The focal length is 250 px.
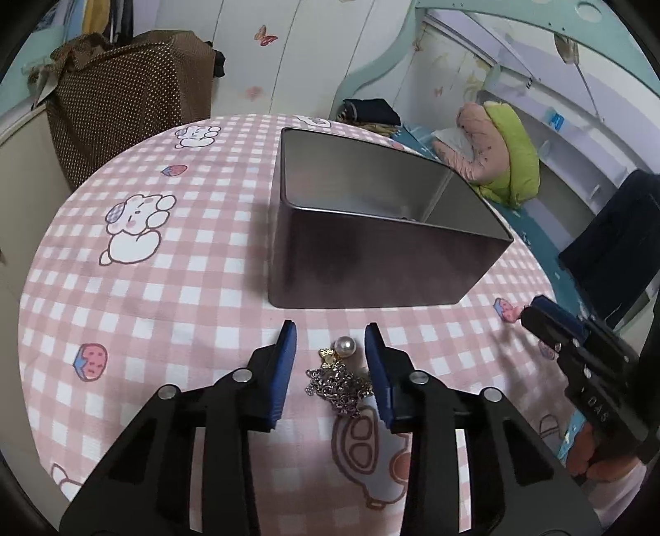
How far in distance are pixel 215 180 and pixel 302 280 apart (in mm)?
147

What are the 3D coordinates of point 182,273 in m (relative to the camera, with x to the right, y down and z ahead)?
(-0.089, 0.005, 0.134)

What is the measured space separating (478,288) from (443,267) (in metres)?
0.093

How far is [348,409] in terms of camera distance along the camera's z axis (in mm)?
108

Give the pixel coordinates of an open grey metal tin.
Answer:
(371, 215)

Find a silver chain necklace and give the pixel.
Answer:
[338,386]

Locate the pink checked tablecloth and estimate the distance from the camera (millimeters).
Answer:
[165, 289], 124 millimeters

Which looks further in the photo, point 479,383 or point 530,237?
point 530,237

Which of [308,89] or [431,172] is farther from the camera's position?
[308,89]

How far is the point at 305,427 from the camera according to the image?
98 millimetres

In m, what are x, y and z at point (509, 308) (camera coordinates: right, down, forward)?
(0.165, 0.040, 0.189)

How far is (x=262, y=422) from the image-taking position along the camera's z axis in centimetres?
6.1

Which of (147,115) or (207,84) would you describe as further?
(207,84)

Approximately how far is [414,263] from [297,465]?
114 millimetres

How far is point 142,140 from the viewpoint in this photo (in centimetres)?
48.4

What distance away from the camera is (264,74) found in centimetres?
105.8

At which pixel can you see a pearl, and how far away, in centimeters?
(345, 345), 12.6 centimeters

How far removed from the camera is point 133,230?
142 millimetres

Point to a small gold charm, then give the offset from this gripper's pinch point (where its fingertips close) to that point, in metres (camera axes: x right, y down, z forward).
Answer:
(327, 355), offset (-0.001, 0.011, -0.005)

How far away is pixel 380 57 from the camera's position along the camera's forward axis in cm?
111.6

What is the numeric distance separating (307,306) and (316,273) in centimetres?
2.9

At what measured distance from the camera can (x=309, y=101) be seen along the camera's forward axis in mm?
1275
